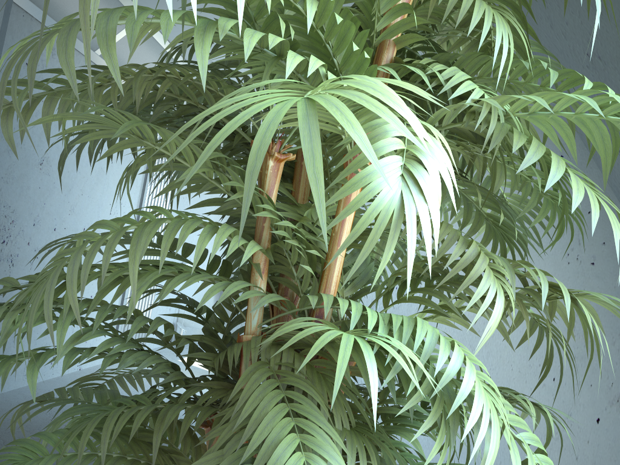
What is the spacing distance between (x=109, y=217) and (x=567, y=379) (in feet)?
5.40

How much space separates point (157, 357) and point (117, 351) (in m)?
0.06

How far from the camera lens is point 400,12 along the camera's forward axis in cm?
67

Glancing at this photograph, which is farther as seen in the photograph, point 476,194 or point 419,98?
point 476,194

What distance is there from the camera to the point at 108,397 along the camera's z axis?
1.08 meters

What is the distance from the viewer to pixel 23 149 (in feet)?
6.65

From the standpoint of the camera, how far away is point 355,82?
31 centimetres

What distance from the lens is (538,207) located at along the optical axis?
103cm

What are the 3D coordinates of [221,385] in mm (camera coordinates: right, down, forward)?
(-119, 206, 723)

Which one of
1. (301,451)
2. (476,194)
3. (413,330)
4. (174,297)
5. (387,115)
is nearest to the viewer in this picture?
(387,115)

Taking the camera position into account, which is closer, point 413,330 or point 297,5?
point 297,5

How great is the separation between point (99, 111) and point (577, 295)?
2.13ft

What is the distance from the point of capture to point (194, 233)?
1907 millimetres

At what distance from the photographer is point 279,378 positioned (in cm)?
76

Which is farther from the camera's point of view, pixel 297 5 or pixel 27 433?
pixel 27 433

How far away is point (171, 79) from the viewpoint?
0.72 m

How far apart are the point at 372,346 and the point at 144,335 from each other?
145 centimetres

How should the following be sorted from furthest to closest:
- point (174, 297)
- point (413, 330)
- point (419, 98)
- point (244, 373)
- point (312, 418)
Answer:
1. point (174, 297)
2. point (419, 98)
3. point (413, 330)
4. point (244, 373)
5. point (312, 418)

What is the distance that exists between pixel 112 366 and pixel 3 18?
1.40 meters

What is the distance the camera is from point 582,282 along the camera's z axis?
1.71 meters

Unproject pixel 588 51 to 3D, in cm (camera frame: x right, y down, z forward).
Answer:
(76, -49, 146)

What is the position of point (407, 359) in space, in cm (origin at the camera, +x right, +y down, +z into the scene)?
(10, 14, 57)

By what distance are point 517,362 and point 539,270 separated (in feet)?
3.76
